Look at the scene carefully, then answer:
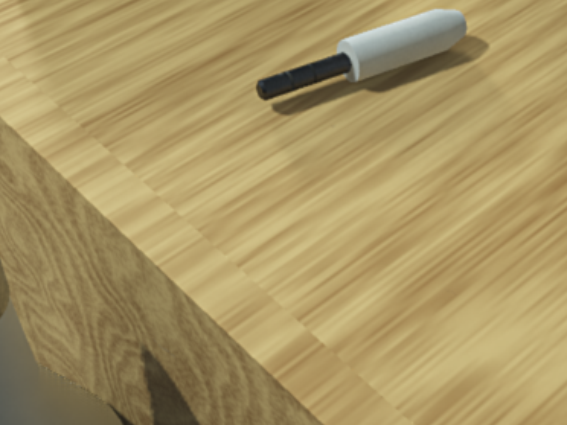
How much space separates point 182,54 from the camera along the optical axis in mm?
304

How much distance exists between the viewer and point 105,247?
10.60 inches

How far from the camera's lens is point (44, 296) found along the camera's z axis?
0.351 m

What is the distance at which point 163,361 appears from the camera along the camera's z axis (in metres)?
0.282

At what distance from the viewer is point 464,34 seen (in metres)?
0.304

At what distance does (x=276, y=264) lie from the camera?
247 mm

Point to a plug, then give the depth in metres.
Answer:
(374,52), 0.289 metres

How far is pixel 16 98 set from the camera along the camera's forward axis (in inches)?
11.33
